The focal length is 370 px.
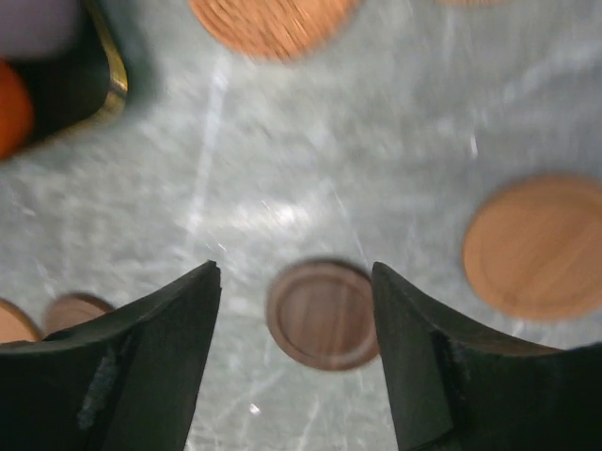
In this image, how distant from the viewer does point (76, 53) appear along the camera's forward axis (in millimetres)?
232

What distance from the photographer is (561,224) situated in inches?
8.04

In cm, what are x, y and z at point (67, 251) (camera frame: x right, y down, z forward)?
(-19.6, 2.3, 29.8)

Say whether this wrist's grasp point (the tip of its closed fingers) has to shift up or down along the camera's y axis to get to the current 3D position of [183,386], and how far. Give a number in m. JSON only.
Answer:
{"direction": "down", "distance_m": 0.029}

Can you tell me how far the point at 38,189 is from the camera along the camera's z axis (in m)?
0.28

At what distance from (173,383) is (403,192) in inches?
6.58

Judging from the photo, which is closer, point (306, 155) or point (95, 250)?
point (306, 155)

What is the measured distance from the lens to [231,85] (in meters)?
0.22

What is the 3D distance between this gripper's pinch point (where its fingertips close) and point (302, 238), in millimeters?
99

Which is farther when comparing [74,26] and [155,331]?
[74,26]

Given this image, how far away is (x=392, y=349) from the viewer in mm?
110

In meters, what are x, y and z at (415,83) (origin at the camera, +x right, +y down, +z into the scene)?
(0.059, -0.077, 0.202)

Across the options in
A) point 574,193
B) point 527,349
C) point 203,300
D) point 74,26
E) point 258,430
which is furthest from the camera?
point 258,430

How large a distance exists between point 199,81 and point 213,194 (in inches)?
2.87

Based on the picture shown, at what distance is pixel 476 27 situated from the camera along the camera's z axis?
18.7 centimetres

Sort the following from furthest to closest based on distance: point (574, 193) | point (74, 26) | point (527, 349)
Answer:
point (74, 26), point (574, 193), point (527, 349)

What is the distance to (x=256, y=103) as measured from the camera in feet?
0.74

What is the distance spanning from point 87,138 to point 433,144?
233 mm

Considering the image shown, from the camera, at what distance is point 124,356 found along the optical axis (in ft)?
0.24

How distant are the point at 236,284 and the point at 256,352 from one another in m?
0.06

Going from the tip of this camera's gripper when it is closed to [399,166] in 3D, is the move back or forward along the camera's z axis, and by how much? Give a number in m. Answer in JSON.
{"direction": "forward", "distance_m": 0.069}

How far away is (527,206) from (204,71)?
204mm

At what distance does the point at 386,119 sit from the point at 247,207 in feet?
0.34

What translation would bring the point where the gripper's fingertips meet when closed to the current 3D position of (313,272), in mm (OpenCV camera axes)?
(9, 15, 104)

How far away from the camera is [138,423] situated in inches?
3.17

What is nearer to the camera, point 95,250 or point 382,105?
point 382,105

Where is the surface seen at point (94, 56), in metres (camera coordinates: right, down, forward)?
(-0.135, -0.106, 0.231)
